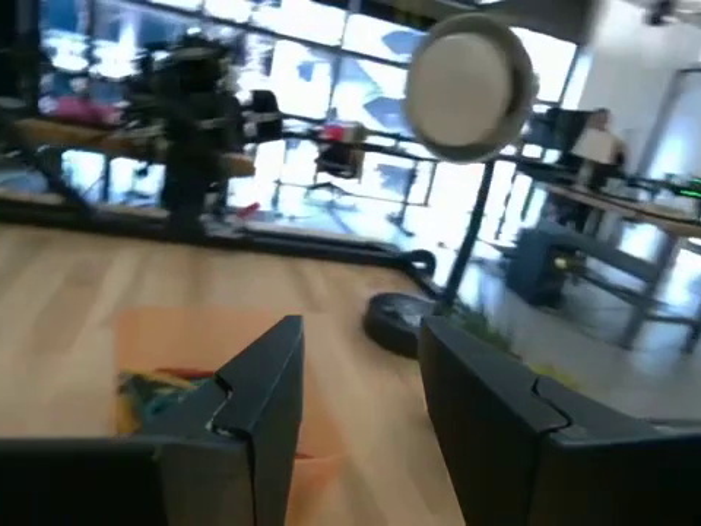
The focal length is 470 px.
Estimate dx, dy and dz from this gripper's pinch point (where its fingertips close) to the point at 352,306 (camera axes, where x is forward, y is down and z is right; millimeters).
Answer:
(529, 39, -3)

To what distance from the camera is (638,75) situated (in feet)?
14.020

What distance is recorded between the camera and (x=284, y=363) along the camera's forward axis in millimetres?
79

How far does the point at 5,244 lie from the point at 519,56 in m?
0.617

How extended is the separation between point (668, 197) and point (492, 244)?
1.363 meters

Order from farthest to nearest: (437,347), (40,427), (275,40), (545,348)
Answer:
(275,40) > (545,348) > (40,427) > (437,347)

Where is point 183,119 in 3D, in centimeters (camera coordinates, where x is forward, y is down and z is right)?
(53.7, -16.6, -19.3)

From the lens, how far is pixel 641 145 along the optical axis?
4.214 m

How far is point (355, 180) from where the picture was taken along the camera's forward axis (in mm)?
4791

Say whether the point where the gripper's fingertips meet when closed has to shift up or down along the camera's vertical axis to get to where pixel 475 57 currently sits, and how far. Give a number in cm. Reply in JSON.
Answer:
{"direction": "up", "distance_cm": 19.3}

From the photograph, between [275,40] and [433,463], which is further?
[275,40]

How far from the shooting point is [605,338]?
10.624ft

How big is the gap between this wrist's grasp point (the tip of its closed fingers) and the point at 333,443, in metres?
0.289

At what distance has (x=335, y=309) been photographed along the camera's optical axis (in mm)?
621

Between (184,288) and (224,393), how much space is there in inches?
21.35

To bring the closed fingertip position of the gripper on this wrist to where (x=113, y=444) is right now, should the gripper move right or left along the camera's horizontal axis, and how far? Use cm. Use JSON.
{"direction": "left", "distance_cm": 2.3}

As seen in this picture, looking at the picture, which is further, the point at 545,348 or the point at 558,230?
the point at 558,230

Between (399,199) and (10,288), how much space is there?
468.4cm

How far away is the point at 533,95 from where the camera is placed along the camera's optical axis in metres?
0.391

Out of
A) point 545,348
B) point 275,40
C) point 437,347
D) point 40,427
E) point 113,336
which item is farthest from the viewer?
point 275,40

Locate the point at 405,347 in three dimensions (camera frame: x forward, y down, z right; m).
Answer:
(0.533, 0.093, 0.060)

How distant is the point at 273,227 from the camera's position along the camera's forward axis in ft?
2.835

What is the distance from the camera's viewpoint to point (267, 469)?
0.066 m

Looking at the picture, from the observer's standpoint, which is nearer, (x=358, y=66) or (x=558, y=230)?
(x=558, y=230)

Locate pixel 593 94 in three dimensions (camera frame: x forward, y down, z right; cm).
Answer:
(450.4, -157.3, 226.3)

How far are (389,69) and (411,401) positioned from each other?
4.756 m

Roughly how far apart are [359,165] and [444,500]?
14.824 feet
